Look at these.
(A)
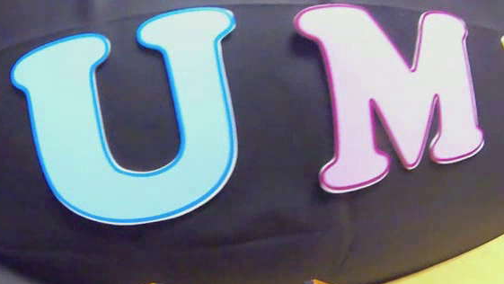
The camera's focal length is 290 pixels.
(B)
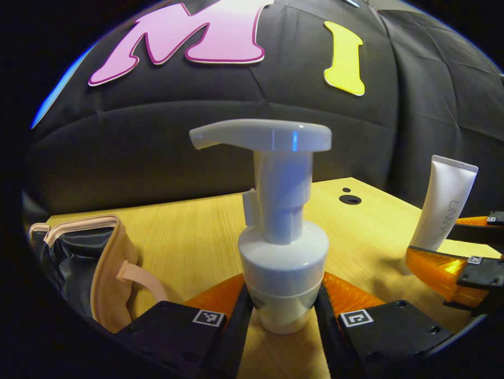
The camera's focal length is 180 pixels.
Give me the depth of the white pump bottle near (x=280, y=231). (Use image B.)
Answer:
3 inches.
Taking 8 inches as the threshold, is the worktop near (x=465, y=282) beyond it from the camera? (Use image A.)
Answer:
Yes.
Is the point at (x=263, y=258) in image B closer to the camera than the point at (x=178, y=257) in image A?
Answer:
Yes.
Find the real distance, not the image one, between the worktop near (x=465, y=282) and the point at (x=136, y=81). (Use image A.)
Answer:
31 inches.
